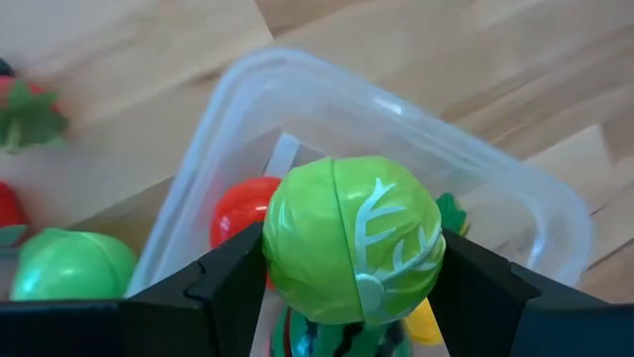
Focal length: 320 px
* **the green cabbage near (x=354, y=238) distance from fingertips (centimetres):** 3.4
